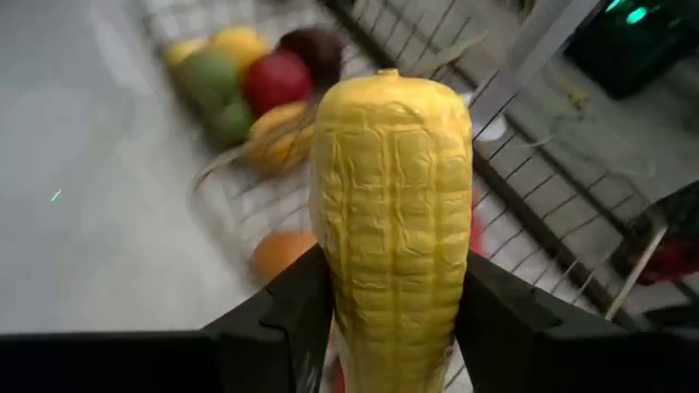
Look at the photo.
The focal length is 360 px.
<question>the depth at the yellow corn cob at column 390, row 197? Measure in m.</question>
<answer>0.080 m</answer>
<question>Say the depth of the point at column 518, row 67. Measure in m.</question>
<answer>1.466 m</answer>
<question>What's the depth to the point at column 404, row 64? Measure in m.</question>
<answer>0.483 m</answer>
